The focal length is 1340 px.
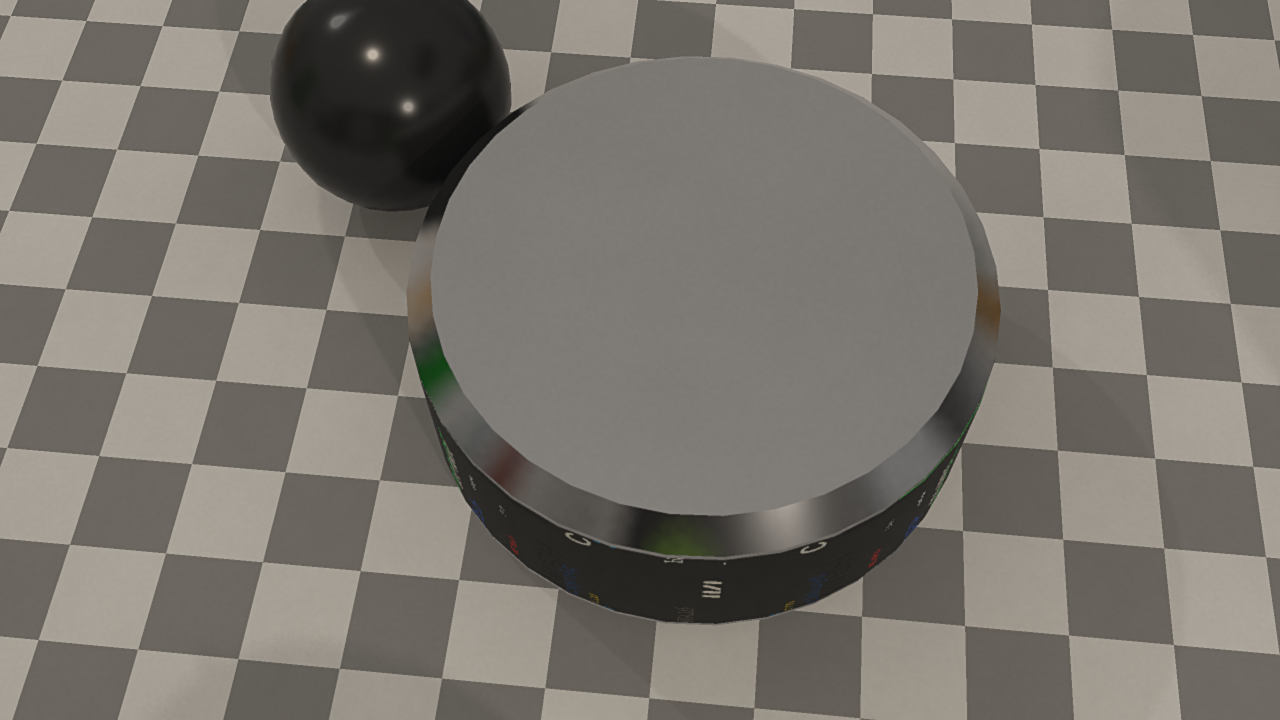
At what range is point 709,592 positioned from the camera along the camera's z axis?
0.184 m

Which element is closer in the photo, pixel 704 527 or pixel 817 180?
pixel 704 527

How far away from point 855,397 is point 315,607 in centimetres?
8.7

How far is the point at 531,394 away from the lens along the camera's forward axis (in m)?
0.180

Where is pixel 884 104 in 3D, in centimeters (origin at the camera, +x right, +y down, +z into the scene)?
(4.5, -4.7, 24.9)

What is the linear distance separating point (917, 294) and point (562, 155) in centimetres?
5.6

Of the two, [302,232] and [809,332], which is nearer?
[809,332]

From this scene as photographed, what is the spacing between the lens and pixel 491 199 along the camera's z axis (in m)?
0.196

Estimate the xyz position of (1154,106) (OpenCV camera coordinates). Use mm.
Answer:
(95, -47, 248)

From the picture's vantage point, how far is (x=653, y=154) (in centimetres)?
20.0

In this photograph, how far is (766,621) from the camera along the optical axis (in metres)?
0.200

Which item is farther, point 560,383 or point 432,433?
point 432,433

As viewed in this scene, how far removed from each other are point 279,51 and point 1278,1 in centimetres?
18.8

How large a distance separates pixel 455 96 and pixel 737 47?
68 mm

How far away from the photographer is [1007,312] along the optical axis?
0.226 metres

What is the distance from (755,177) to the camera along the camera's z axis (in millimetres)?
197

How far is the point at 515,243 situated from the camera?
0.192 metres
